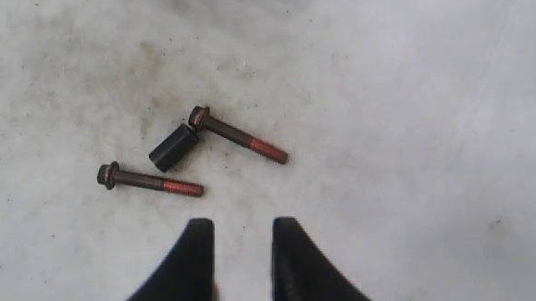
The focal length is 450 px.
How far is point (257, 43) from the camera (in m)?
0.331
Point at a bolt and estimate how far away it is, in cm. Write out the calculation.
Location: (200, 119)
Endpoints: (190, 114), (282, 150)
Size in pixels = √((282 − 190)² + (150 − 114)²) = 99 px
Real size ≈ 6.9 cm
Distance from the camera = focal length × real size ÷ size in pixels = 450 × 6.9 ÷ 99 = 31.4 cm
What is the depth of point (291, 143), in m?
0.319
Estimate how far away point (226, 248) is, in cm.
31.6
